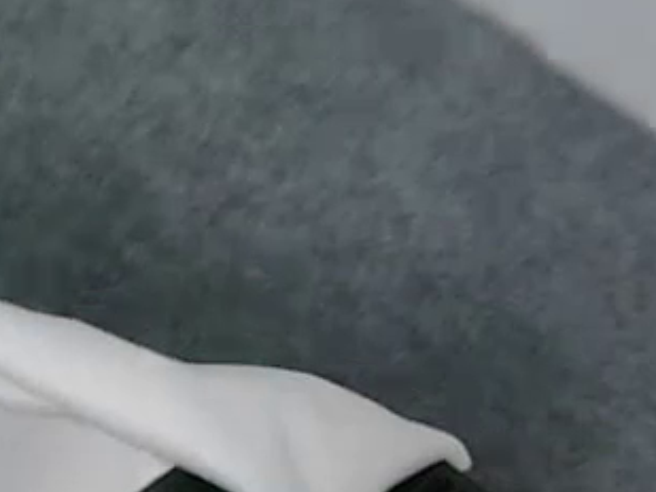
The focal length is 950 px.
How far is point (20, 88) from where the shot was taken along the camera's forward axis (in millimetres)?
369

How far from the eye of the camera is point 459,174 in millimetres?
430

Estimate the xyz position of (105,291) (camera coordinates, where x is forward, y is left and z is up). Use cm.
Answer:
(35.7, 8.1, -1.7)

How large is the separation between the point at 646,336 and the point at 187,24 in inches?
9.88

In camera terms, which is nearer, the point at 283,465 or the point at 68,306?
the point at 283,465

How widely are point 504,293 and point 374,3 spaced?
0.146m

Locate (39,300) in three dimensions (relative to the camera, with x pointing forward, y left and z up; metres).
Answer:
(0.348, 0.102, -0.019)

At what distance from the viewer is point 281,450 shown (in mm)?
122

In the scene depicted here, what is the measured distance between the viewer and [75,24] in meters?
0.385

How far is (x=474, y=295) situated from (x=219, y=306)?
0.374 ft

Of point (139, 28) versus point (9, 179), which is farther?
point (139, 28)

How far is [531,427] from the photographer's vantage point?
1.330ft

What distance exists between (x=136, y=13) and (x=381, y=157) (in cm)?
11.6

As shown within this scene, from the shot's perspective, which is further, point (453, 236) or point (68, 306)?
point (453, 236)

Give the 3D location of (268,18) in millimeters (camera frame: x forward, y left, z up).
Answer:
(419, 25, 99)

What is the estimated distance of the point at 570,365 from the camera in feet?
1.383

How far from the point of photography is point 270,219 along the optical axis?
0.390 meters

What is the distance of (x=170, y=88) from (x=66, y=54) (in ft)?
0.133

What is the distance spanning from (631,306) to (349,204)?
14.8cm

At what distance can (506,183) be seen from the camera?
0.438m

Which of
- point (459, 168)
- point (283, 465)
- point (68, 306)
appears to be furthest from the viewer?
point (459, 168)

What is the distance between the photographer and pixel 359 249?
15.76 inches

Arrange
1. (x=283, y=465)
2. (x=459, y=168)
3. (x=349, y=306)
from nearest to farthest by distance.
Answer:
1. (x=283, y=465)
2. (x=349, y=306)
3. (x=459, y=168)
